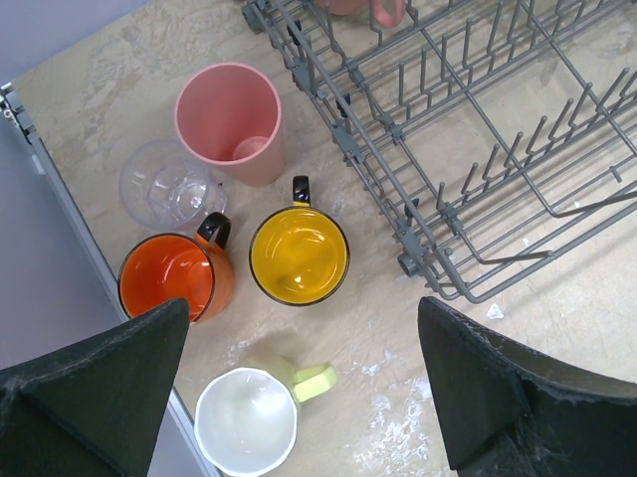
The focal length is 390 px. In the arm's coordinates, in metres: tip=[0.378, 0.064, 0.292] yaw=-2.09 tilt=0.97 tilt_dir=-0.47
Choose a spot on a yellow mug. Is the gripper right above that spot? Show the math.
Yellow mug: pixel (300, 248)
Going straight down, the gripper lands at: (324, 301)
Gap right in the image: about -0.030 m
Gap up in the image: about 0.055 m
Image right, in the arm's axes = (cos(yaw), sin(yaw)) = (cos(-2.09), sin(-2.09)) = (-0.496, -0.868)
Image up, in the arm's axes = (-sin(yaw), cos(yaw)) = (0.868, -0.496)
Move = gap right * image right + gap up * image up = -0.030 * (-0.496, -0.868) + 0.055 * (0.868, -0.496) = (0.063, -0.001) m
New position = tip + move = (0.378, 0.064) + (0.063, -0.001) = (0.441, 0.063) m
Distance to move = sqrt(0.063^2 + (-0.001)^2) = 0.063 m
Lined up (within 0.02 m)? 0.063 >= 0.02, so no
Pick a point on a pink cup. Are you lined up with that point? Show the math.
Pink cup: pixel (229, 106)
Going straight down, the gripper lands at: (324, 301)
Gap right in the image: about -0.091 m
Gap up in the image: about 0.181 m
Image right, in the arm's axes = (cos(yaw), sin(yaw)) = (cos(-2.09), sin(-2.09)) = (-0.496, -0.868)
Image up, in the arm's axes = (-sin(yaw), cos(yaw)) = (0.868, -0.496)
Move = gap right * image right + gap up * image up = -0.091 * (-0.496, -0.868) + 0.181 * (0.868, -0.496) = (0.202, -0.011) m
New position = tip + move = (0.378, 0.064) + (0.202, -0.011) = (0.580, 0.053) m
Distance to move = sqrt(0.202^2 + (-0.011)^2) = 0.202 m
Lined up (within 0.02 m)? 0.202 >= 0.02, so no
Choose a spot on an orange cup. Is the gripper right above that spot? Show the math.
Orange cup: pixel (171, 265)
Going straight down, the gripper lands at: (324, 301)
Gap right in the image: about -0.167 m
Gap up in the image: about 0.036 m
Image right, in the arm's axes = (cos(yaw), sin(yaw)) = (cos(-2.09), sin(-2.09)) = (-0.496, -0.868)
Image up, in the arm's axes = (-sin(yaw), cos(yaw)) = (0.868, -0.496)
Move = gap right * image right + gap up * image up = -0.167 * (-0.496, -0.868) + 0.036 * (0.868, -0.496) = (0.114, 0.127) m
New position = tip + move = (0.378, 0.064) + (0.114, 0.127) = (0.492, 0.191) m
Distance to move = sqrt(0.114^2 + 0.127^2) = 0.171 m
Lined up (within 0.02 m)? 0.171 >= 0.02, so no
